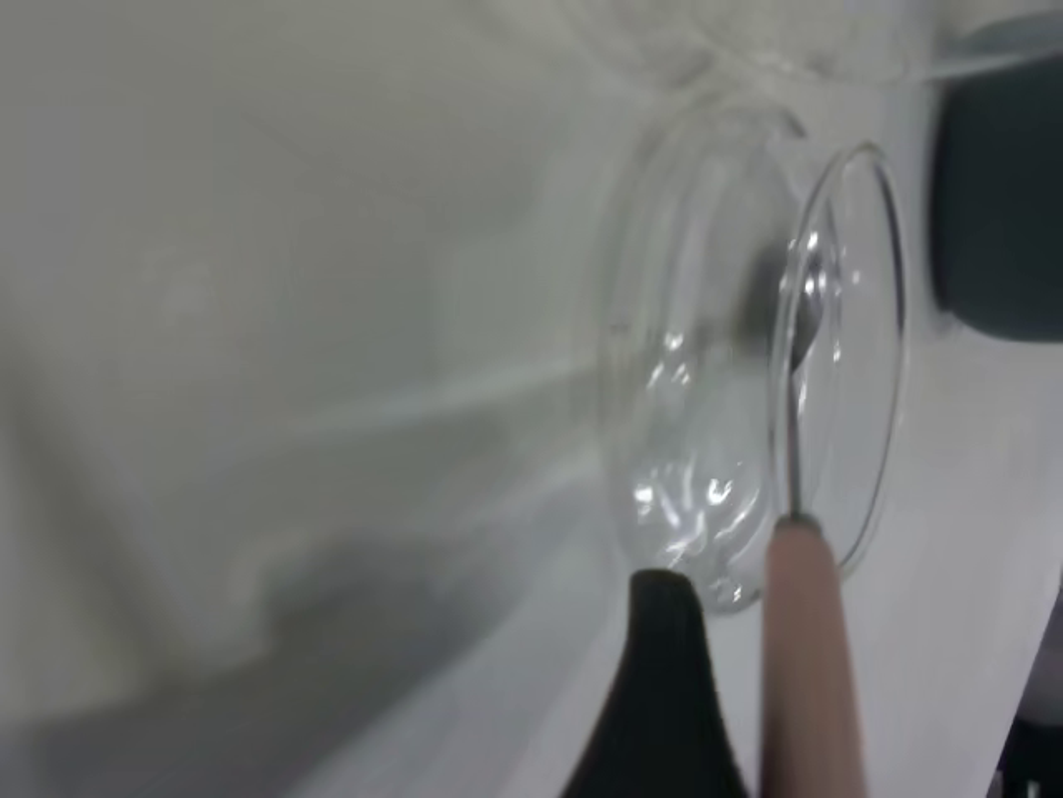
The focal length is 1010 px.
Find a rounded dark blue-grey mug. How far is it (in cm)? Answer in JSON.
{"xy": [1002, 208], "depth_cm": 30.1}
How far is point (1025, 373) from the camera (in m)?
0.544
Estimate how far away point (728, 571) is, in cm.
21.0
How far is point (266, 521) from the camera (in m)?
0.103
